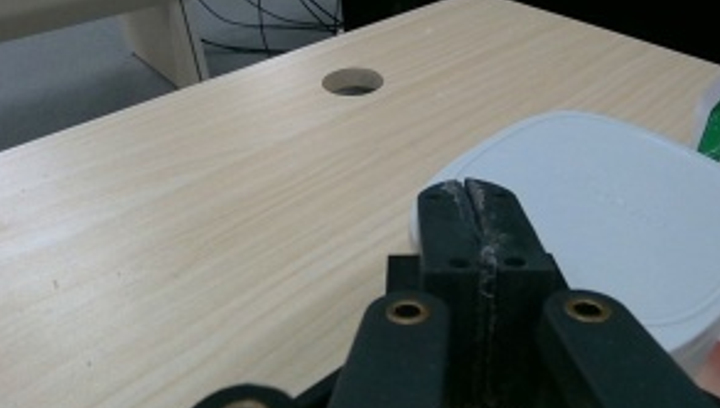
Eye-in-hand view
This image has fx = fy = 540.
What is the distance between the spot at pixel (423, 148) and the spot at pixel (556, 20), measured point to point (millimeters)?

That's roughly 284 mm.

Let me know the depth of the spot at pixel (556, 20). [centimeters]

About 53.2 cm.

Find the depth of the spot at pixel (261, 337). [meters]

Depth: 0.247 m.

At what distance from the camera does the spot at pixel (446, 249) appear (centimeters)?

Its depth is about 8.6 cm.

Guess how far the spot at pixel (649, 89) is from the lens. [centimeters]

41.0 cm or so.

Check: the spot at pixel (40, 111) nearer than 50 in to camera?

No

